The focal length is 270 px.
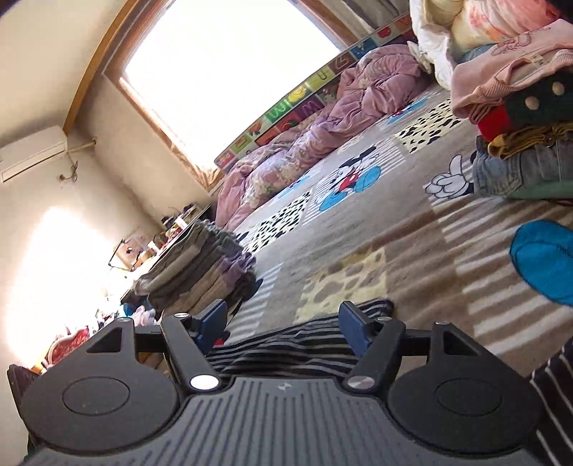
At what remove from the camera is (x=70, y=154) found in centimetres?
187.1

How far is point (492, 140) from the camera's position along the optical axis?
0.186 m

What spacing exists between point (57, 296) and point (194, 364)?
2033 mm

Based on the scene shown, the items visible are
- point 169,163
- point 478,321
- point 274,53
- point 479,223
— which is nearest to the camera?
point 478,321

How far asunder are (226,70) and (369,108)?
109.6 centimetres

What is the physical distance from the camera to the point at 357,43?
1.218 metres

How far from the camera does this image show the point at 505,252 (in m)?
0.182

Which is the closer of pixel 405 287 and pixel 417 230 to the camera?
pixel 405 287

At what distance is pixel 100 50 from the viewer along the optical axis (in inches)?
54.20

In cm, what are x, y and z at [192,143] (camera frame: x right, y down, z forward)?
(-72.1, -78.4, 194.4)

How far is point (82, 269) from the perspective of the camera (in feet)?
5.224

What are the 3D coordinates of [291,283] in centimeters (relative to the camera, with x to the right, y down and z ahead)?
(1.5, 7.1, 46.0)

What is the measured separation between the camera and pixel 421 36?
2.014 feet

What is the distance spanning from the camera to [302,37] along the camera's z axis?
1388 mm

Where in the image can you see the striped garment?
[297, 347]

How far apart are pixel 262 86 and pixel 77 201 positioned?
1802mm

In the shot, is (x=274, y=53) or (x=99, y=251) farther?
(x=99, y=251)

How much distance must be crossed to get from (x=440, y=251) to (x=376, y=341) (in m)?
0.233
